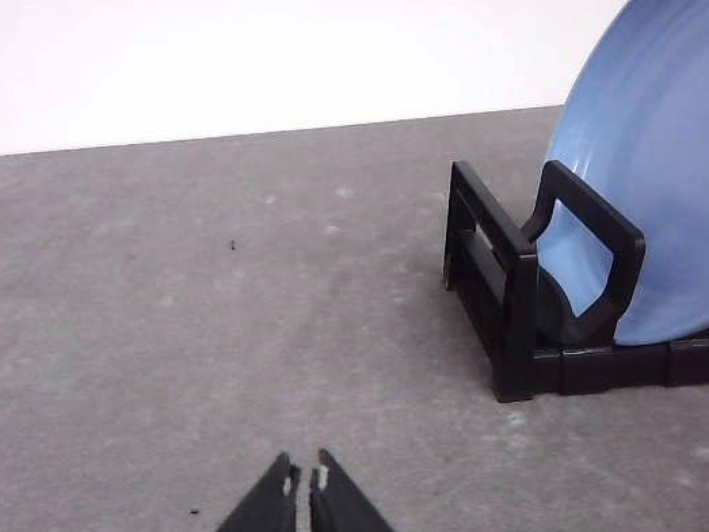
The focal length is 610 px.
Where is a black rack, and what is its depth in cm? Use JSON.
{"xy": [540, 346], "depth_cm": 30.2}
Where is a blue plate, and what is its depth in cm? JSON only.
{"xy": [636, 132], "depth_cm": 35.0}
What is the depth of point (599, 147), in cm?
37.1
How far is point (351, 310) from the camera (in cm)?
38.1
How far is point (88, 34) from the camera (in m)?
0.641
